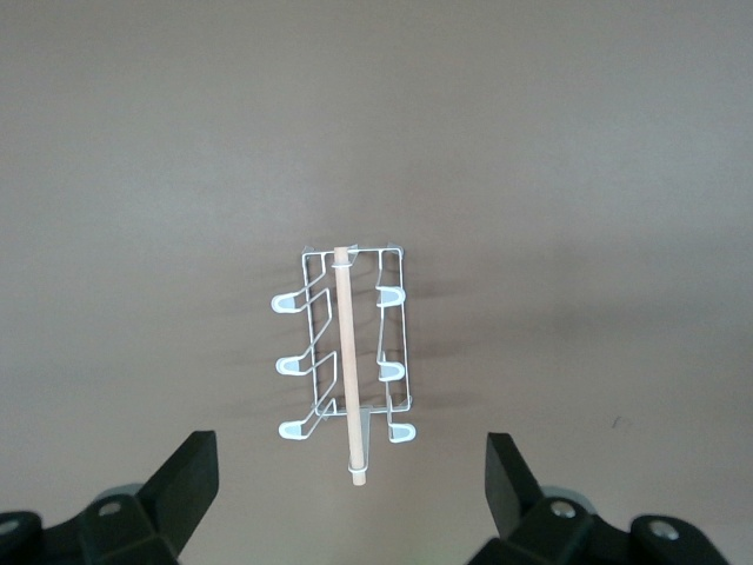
* **fingertips to the cup holder located at <392, 372> along approach axis:** 30.5 centimeters
* **the cup holder located at <392, 372> sideways distance from gripper:** right 2.2 centimeters
